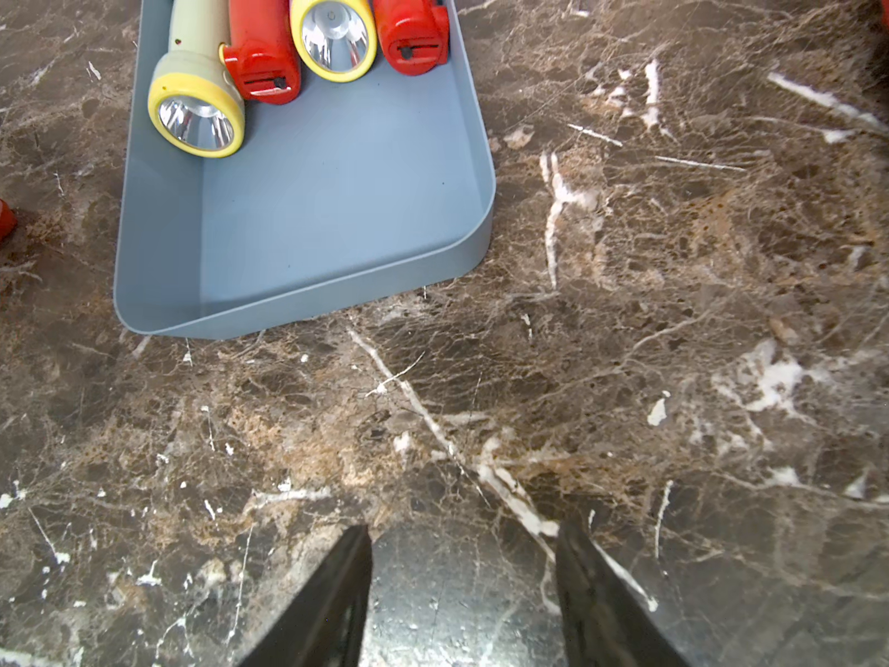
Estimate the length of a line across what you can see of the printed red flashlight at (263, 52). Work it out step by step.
Real size ≈ 4.3 cm
Opposite edges: (220, 52), (296, 52)
Apparent size = 296 - 220 = 76 px
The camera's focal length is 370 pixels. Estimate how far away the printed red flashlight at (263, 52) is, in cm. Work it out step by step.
Depth = focal length × real size / apparent size = 370 × 4.3 / 76 = 20.9 cm
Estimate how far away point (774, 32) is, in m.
0.189
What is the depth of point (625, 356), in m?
0.166
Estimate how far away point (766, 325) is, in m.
0.158
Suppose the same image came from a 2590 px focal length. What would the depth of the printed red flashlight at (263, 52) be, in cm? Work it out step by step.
Depth = focal length × real size / apparent size = 2590 × 4.3 / 76 = 146.5 cm
